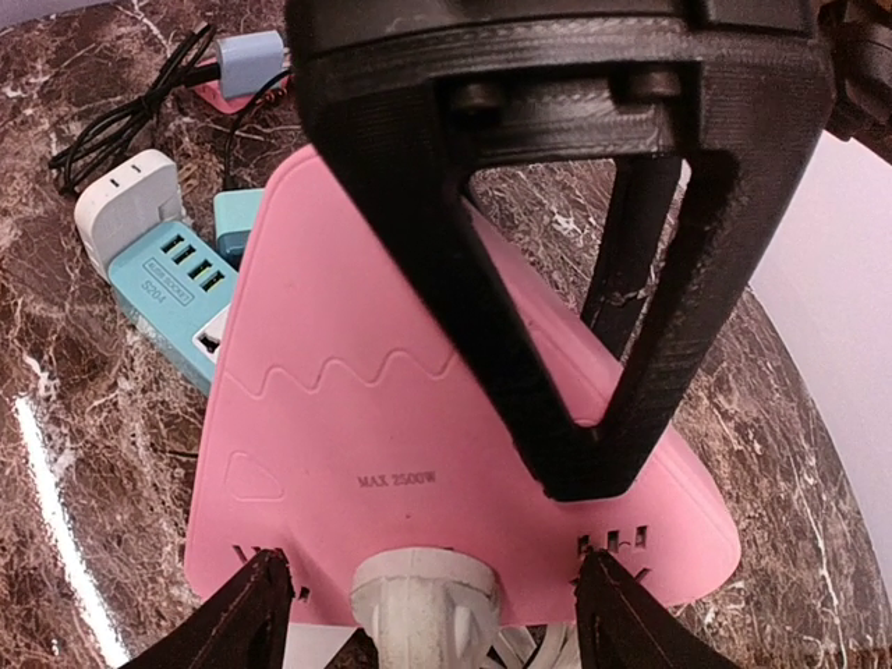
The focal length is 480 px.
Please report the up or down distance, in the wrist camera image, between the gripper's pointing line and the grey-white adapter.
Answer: 0.066 m up
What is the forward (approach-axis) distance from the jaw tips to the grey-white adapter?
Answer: approx. 0.132 m
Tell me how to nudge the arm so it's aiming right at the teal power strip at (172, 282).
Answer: 0.124 m to the left, 0.023 m up
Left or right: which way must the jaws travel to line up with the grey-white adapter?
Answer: left
